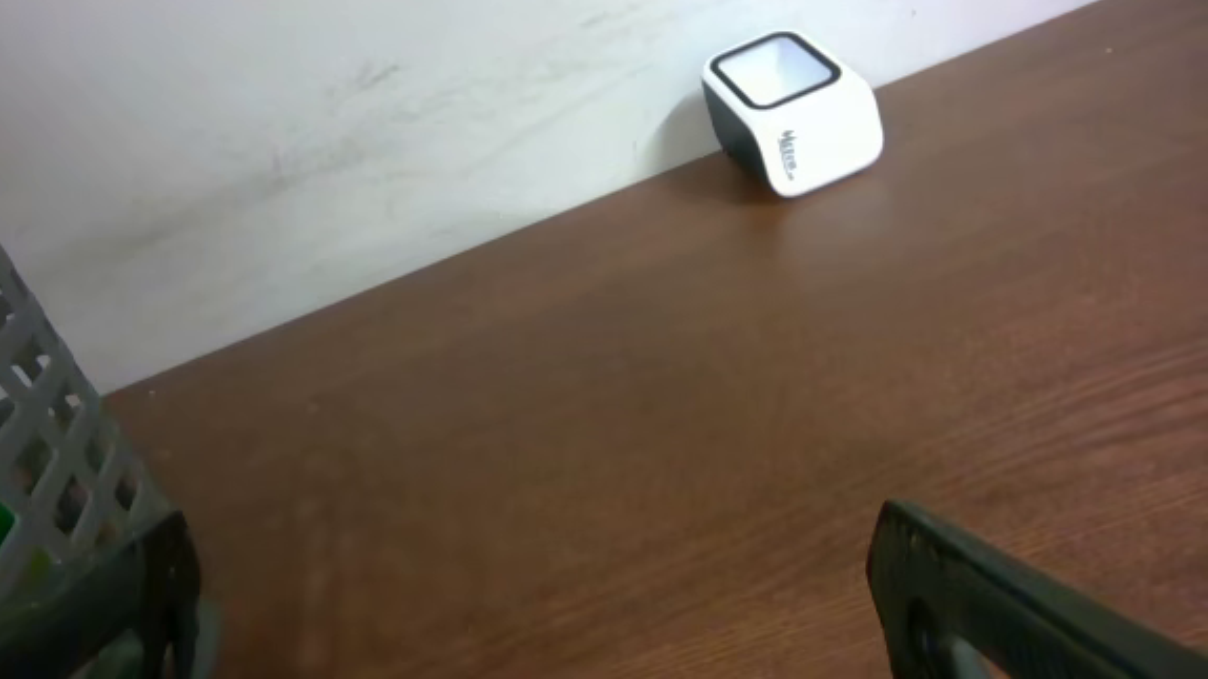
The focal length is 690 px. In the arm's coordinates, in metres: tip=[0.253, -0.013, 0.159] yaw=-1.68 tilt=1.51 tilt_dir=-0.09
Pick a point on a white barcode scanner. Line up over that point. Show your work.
White barcode scanner: at (795, 114)
Where the gripper would land: below the picture
Error right in the picture ≈ 0.153 m
Error up in the picture ≈ 0.409 m
Picture right, in the arm's axes = (cos(yaw), sin(yaw)) = (cos(-1.68), sin(-1.68)) = (-0.109, -0.994)
Picture up, in the arm's axes = (-sin(yaw), cos(yaw)) = (0.994, -0.109)
Move = error right × picture right + error up × picture up = 0.153 × (-0.109, -0.994) + 0.409 × (0.994, -0.109) = (0.390, -0.197) m
Goal = tip + move = (0.253, -0.013) + (0.390, -0.197) = (0.643, -0.210) m
Distance to move = √(0.390² + (-0.197)²) = 0.437 m
Lined up before the move (within 0.02 m)? 0.437 ≥ 0.02, so no
